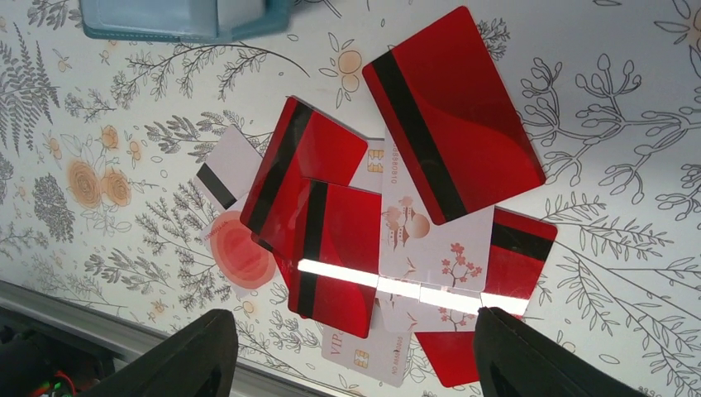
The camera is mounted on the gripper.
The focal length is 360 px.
Does the gripper lie to the left of the red card near (439, 93)? Format: JSON
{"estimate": true}
Relative to where the red card near (439, 93) is in the frame, is the white VIP card near (373, 356) up or down? Format: JSON
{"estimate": "down"}
